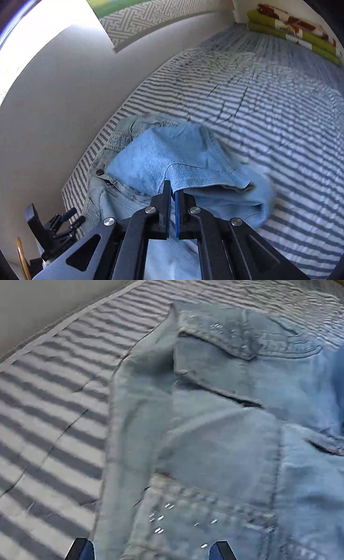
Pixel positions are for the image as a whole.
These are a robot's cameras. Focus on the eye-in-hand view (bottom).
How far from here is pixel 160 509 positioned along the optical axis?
15.0 cm

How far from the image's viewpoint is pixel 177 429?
185 mm

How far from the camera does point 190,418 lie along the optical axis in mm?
193

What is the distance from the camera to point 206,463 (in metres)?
0.170

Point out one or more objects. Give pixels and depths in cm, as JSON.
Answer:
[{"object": "studded back pocket", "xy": [197, 525], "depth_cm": 14.5}, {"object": "jeans", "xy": [244, 487], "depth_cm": 16.1}]

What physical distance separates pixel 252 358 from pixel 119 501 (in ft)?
0.650

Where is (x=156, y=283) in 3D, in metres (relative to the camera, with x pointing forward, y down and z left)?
(0.468, -0.244, 0.023)

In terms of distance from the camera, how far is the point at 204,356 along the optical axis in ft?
0.849

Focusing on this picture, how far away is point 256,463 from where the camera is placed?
171mm

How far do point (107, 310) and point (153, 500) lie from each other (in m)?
0.296

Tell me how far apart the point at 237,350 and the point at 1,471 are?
23.8 centimetres

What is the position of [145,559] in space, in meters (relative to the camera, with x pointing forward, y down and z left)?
(0.129, 0.068, 0.012)

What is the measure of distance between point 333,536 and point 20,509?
7.66 inches

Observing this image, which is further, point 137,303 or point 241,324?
point 137,303

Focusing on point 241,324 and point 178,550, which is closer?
point 178,550

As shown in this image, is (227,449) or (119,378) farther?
(119,378)

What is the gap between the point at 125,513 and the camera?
15.7 centimetres

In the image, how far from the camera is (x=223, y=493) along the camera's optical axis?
15.8cm
